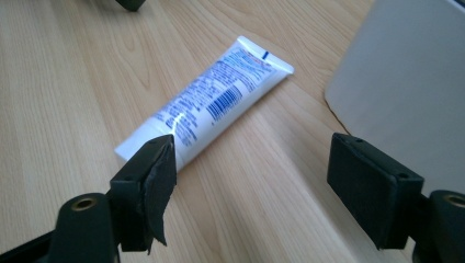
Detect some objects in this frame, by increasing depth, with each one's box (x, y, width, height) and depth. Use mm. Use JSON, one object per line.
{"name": "black plastic object", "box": [47, 193, 71, 70], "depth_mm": 68}
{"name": "black plastic object", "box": [109, 135, 68, 116], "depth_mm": 82}
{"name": "white container", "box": [326, 0, 139, 193], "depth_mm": 138}
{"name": "white toothpaste tube", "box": [115, 36, 179, 135], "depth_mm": 193}

